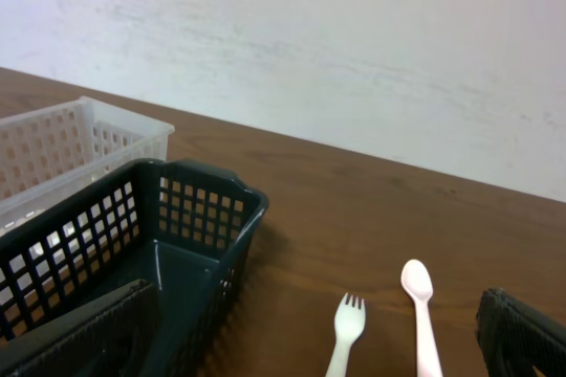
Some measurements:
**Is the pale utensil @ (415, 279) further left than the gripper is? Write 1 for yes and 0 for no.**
0

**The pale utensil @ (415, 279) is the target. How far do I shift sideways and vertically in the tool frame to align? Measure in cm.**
It's 10.2 centimetres right and 16.2 centimetres down in the gripper's frame.

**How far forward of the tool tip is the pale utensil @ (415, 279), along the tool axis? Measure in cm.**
The pale utensil @ (415, 279): 20.9 centimetres.

